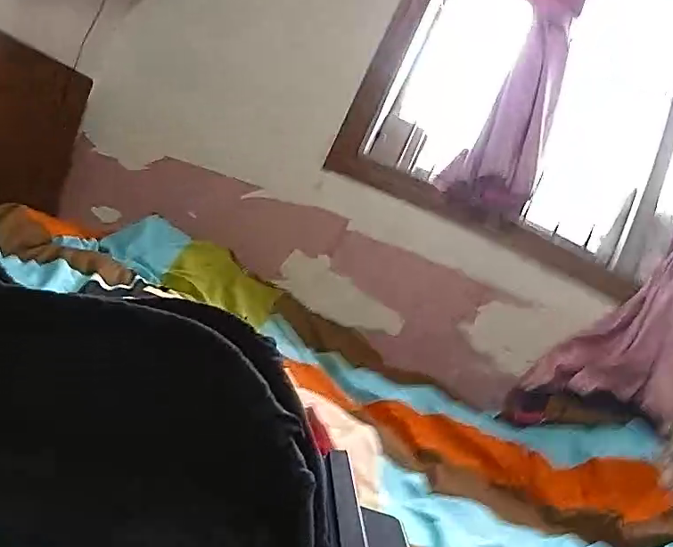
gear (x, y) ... no gear in this image
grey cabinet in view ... NO
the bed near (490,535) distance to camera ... 2.4 ft
